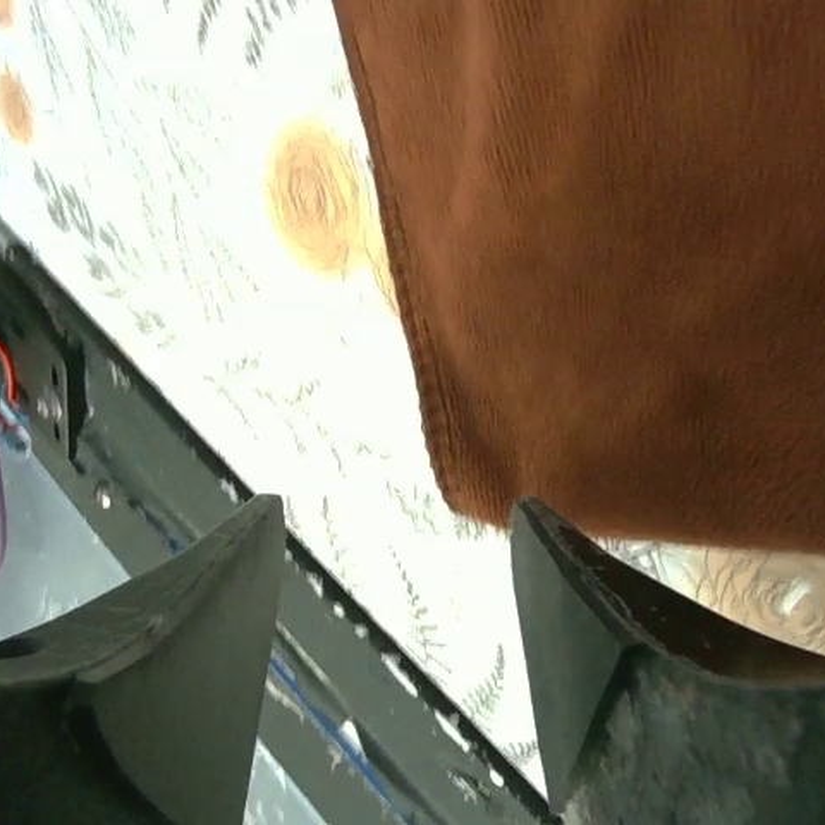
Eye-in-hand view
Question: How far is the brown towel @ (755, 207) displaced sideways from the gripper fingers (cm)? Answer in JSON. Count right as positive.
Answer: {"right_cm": 5.7}

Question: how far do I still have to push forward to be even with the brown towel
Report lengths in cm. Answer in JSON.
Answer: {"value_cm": 2.0}

